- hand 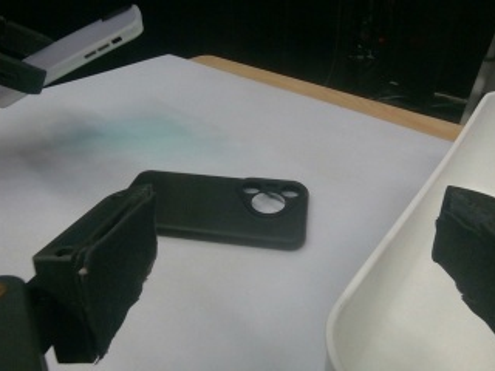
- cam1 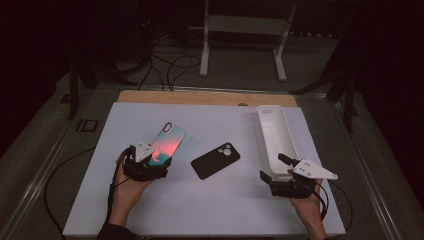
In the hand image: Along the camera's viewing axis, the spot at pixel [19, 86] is 27.8 cm out.
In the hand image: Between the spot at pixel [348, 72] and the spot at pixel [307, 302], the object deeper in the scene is the spot at pixel [348, 72].
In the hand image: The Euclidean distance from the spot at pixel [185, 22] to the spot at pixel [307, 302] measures 139.8 cm.
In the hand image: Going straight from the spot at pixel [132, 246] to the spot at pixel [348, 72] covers 176.4 cm.
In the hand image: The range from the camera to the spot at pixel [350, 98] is 53.2 cm.
